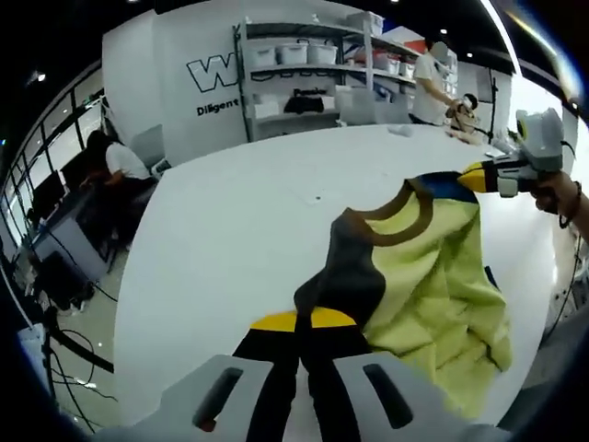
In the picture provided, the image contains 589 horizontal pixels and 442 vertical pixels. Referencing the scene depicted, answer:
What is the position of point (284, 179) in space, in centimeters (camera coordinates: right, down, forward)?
(-4.0, -11.6, 53.1)

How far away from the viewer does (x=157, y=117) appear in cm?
154.2

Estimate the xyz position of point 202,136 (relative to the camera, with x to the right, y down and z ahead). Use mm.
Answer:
(-1187, -1032, 2015)

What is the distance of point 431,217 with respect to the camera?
19.4 centimetres

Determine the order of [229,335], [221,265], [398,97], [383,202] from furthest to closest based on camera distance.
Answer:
[398,97], [383,202], [221,265], [229,335]

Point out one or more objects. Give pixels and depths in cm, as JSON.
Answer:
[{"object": "white table", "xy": [239, 239], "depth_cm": 35.6}, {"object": "wall lettering", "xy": [217, 108], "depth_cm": 193.2}]

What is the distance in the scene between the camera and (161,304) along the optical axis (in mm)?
247

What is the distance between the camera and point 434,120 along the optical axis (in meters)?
1.195

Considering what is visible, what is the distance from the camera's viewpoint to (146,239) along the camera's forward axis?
378mm

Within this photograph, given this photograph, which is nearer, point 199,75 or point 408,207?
point 408,207

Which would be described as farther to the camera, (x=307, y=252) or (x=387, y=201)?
(x=387, y=201)

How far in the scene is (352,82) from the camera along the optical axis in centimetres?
239.6

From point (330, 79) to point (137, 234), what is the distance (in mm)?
3010

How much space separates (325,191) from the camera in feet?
1.525

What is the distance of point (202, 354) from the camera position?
0.189 metres

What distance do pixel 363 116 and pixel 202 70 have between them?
78.46 inches

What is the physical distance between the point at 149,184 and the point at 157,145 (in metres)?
0.399

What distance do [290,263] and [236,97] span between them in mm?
2421
